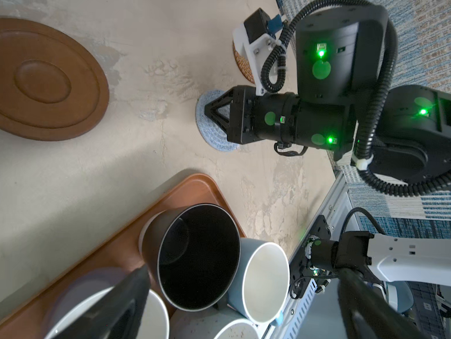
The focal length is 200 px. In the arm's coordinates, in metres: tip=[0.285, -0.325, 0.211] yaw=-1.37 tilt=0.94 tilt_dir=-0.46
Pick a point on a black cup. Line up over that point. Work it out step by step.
Black cup: pixel (190, 239)
Spot straight below the gripper: (144, 245)
Offset right in the picture: about 0.063 m
Offset up in the picture: about 0.000 m
Picture right, in the arm's axes = (cos(yaw), sin(yaw)) = (cos(-1.37), sin(-1.37)) = (0.199, -0.980)
Picture up, in the arm's axes = (-sin(yaw), cos(yaw)) = (0.980, 0.199)
Move = offset right * picture right + offset up * picture up = 0.063 * (0.199, -0.980) + 0.000 * (0.980, 0.199) = (0.013, -0.062) m
Target = tip + move = (0.285, -0.325) + (0.013, -0.062) = (0.298, -0.387) m
Distance to move = sqrt(0.013^2 + (-0.062)^2) = 0.063 m
Lined up before moving (within 0.02 m)? 0.063 >= 0.02, so no
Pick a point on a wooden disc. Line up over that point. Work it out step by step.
Wooden disc: pixel (41, 85)
Spot straight below the gripper: (144, 245)
Offset right in the picture: about -0.106 m
Offset up in the picture: about 0.149 m
Picture right, in the arm's axes = (cos(yaw), sin(yaw)) = (cos(-1.37), sin(-1.37)) = (0.199, -0.980)
Picture up, in the arm's axes = (-sin(yaw), cos(yaw)) = (0.980, 0.199)
Move = offset right * picture right + offset up * picture up = -0.106 * (0.199, -0.980) + 0.149 * (0.980, 0.199) = (0.125, 0.134) m
Target = tip + move = (0.285, -0.325) + (0.125, 0.134) = (0.410, -0.191) m
Distance to move = sqrt(0.125^2 + 0.134^2) = 0.183 m
Lined up before moving (within 0.02 m)? 0.183 >= 0.02, so no
